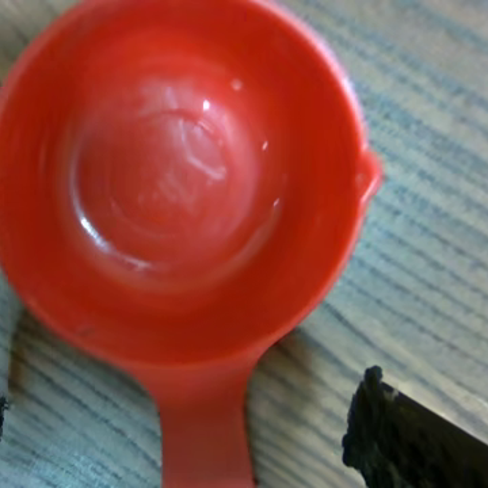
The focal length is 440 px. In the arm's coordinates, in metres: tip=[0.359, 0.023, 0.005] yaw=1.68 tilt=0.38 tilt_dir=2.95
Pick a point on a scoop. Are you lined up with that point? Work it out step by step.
Scoop: at (179, 168)
Going straight down, the gripper lands at: (179, 400)
Error right in the image ≈ 0.000 m
Error up in the image ≈ 0.050 m
Image right, in the arm's axes = (cos(yaw), sin(yaw)) = (cos(1.68), sin(1.68)) = (-0.109, 0.994)
Image up, in the arm's axes = (-sin(yaw), cos(yaw)) = (-0.994, -0.109)
Move = error right · image right + error up · image up = 0.000 · (-0.109, 0.994) + 0.050 · (-0.994, -0.109) = (-0.050, -0.005) m
Target = tip + move = (0.359, 0.023) + (-0.050, -0.005) = (0.309, 0.018) m
Distance to move = √((-0.050)² + (-0.005)²) = 0.050 m
Lined up (within 0.02 m)? 0.050 ≥ 0.02, so no
